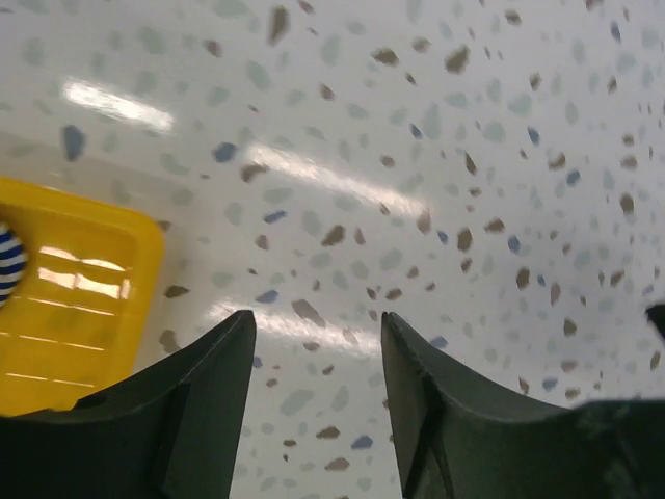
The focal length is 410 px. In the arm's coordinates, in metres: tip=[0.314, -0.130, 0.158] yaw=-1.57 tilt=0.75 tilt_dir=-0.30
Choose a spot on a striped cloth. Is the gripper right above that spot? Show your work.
Striped cloth: pixel (12, 254)
Where the gripper would land: (269, 260)
Offset right in the image ≈ -0.148 m
Offset up in the image ≈ 0.011 m
Image right, in the arm's axes = (cos(yaw), sin(yaw)) = (cos(-1.57), sin(-1.57)) = (0.001, -1.000)
Image up, in the arm's axes = (-sin(yaw), cos(yaw)) = (1.000, 0.001)
Move = offset right × image right + offset up × image up = -0.148 × (0.001, -1.000) + 0.011 × (1.000, 0.001) = (0.011, 0.148) m
Target = tip + move = (0.314, -0.130) + (0.011, 0.148) = (0.325, 0.018) m
Length of the move = √(0.011² + 0.148²) = 0.148 m
Lined up (within 0.02 m)? 0.148 ≥ 0.02, so no
